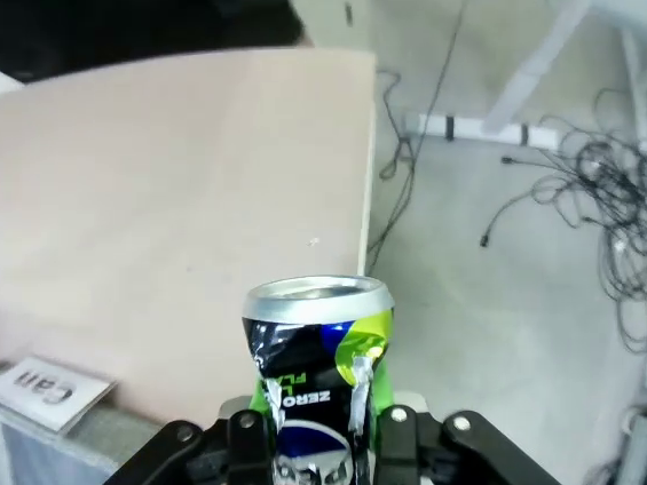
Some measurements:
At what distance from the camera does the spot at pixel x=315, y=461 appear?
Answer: 10.4 cm.
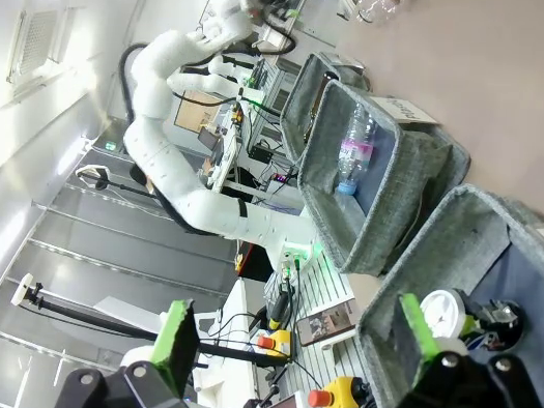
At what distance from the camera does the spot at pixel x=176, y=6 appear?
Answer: 506.0 cm.
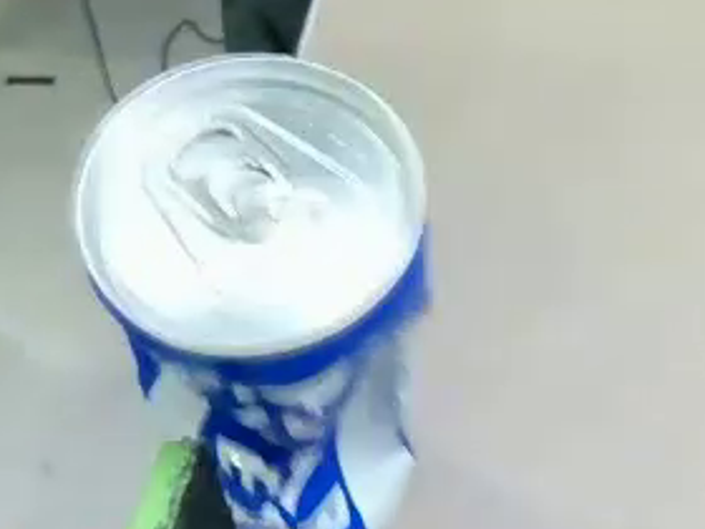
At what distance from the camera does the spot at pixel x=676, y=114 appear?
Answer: 30.0 cm.
